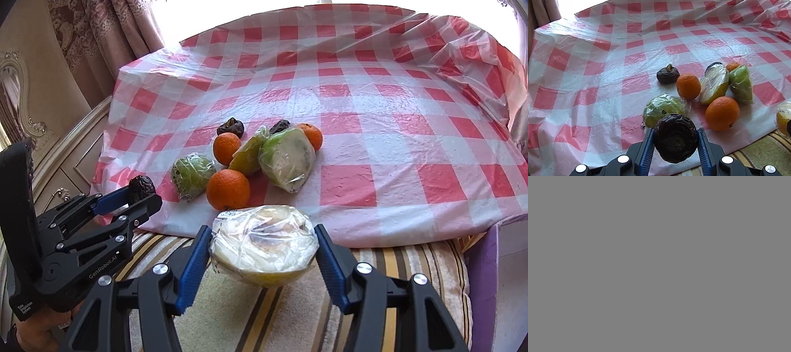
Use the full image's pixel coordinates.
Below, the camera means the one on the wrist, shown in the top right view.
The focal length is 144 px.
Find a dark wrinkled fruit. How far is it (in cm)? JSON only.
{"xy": [676, 138], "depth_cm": 10.7}
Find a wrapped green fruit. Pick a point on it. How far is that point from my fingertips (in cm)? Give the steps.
Where the fingertips would meet: at (676, 134), depth ≈ 13.1 cm
Wrapped green fruit: at (663, 109), depth ≈ 17.4 cm
Ahead = object depth − fingertip depth = 17.4 − 13.1 = 4.3 cm
Right of the fingertips ≈ -1.6 cm
Down from the fingertips ≈ -2.0 cm
Distance = √(ahead² + right² + down²) = √(4.3² + (-1.6)² + (-2.0)²) = 5.0 cm
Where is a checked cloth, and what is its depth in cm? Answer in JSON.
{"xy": [605, 58], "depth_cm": 37.1}
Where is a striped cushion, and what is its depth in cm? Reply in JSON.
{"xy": [786, 163], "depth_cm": 11.4}
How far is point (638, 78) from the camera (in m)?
0.284
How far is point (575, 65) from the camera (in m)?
0.304
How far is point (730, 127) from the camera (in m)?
0.183
